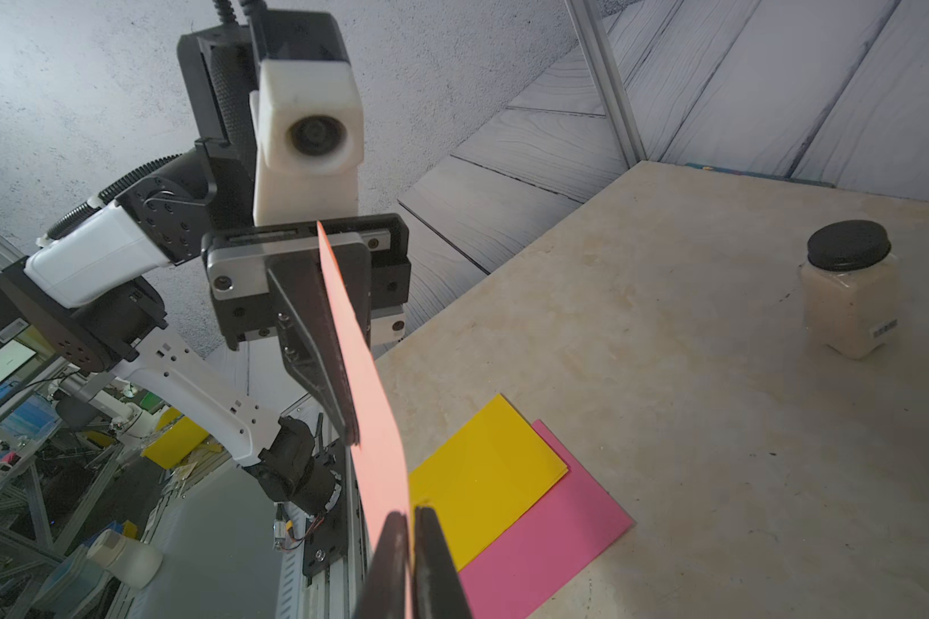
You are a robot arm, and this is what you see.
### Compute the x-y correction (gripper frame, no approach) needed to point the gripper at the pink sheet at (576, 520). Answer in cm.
Shift 15.2 cm right and 24.7 cm down.

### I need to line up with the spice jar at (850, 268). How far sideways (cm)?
Looks like 32.1 cm right.

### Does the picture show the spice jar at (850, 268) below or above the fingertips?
In the picture, the spice jar at (850, 268) is above the fingertips.

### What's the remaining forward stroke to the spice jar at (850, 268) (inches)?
Close to 8.0 in.

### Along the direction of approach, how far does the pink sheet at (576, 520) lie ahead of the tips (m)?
Something like 0.175 m.

